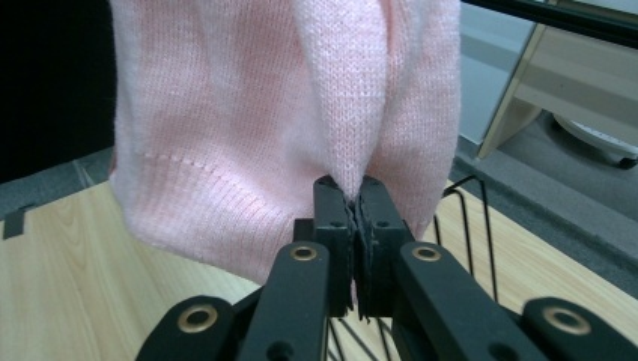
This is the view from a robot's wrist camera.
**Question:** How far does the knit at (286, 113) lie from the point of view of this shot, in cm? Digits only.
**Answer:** 12.2

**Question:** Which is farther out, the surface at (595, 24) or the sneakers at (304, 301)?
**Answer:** can't see any sneakers

